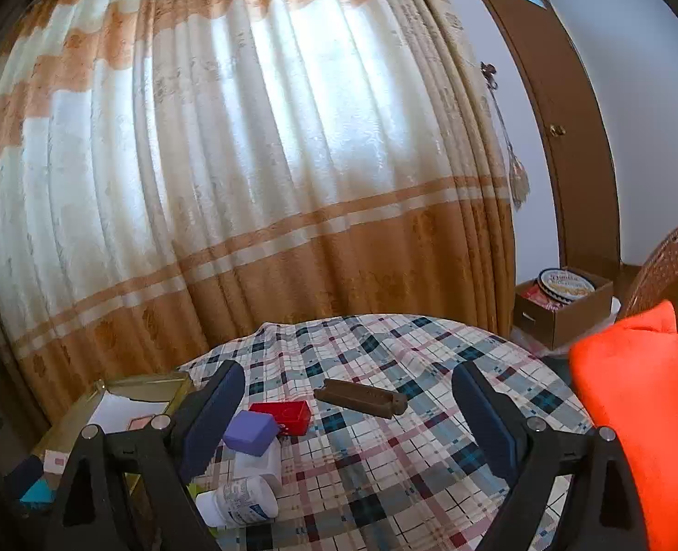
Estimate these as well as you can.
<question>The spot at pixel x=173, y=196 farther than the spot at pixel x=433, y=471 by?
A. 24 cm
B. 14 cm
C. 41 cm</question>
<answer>C. 41 cm</answer>
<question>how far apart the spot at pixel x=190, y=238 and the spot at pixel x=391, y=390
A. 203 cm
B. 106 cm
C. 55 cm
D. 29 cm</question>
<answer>C. 55 cm</answer>
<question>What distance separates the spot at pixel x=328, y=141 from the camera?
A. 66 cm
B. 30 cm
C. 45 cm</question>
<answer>A. 66 cm</answer>
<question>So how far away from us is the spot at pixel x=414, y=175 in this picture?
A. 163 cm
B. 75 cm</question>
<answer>B. 75 cm</answer>
